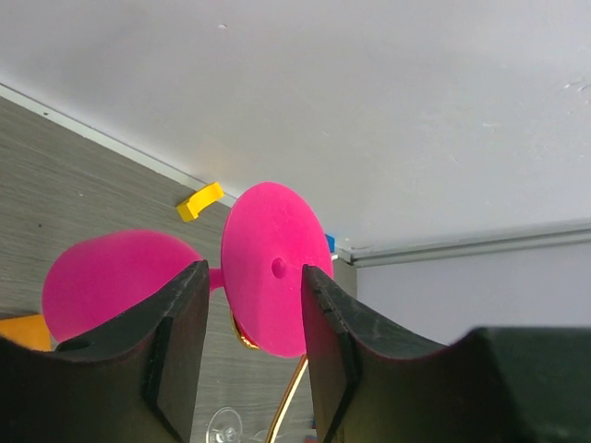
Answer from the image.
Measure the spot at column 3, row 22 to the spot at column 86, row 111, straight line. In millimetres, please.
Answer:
It comes to 132mm.
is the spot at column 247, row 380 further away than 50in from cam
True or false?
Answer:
false
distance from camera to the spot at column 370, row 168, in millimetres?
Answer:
I'd say 580mm.
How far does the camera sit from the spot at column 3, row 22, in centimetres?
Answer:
About 32.9cm from the camera.
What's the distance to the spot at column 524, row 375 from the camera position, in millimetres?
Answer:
I'd estimate 34mm.
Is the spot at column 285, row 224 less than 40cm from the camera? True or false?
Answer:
true
